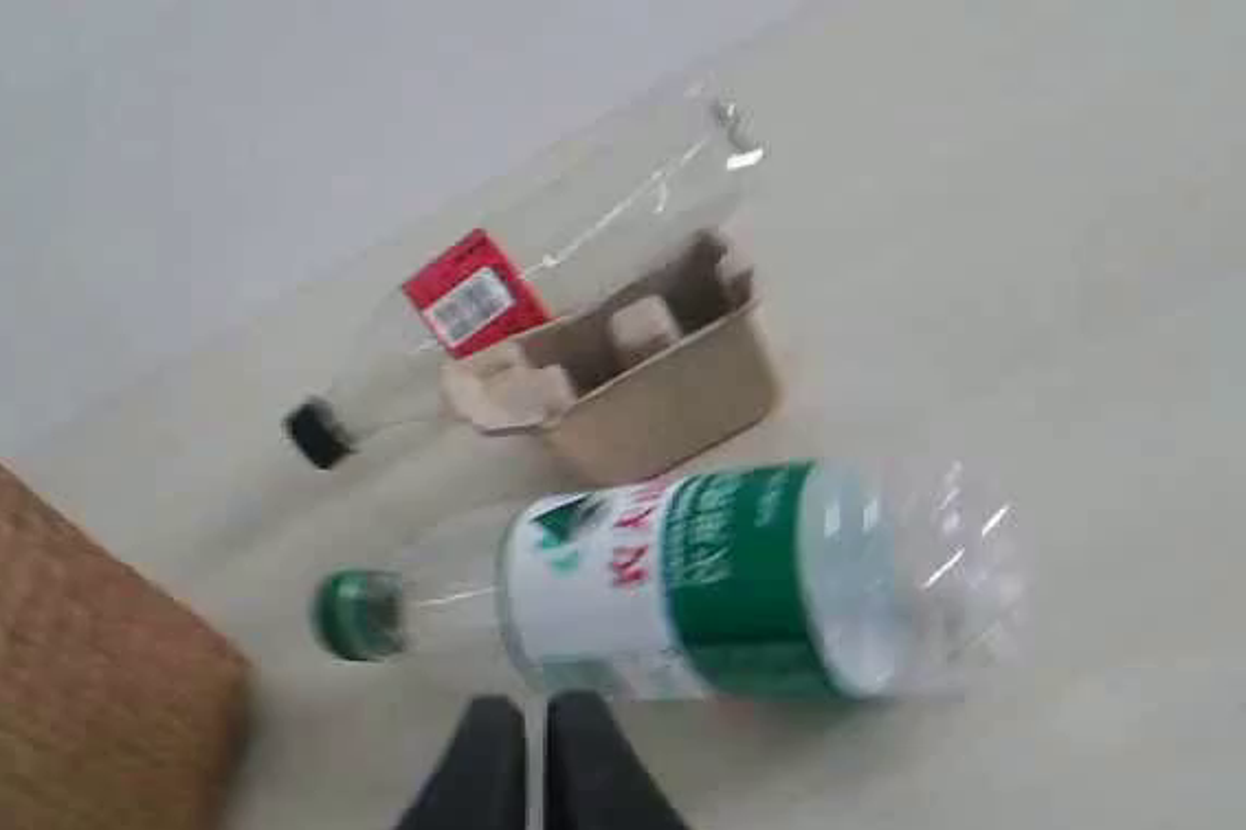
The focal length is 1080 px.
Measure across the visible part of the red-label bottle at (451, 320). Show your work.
Real size: about 26.9 cm
Opposite edges: (291, 432), (738, 121)
Size in pixels = sqrt((738 - 291)^2 + (432 - 121)^2) = 545 px
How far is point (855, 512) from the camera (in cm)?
27.5
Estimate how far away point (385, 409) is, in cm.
51.2
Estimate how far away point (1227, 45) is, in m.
0.390
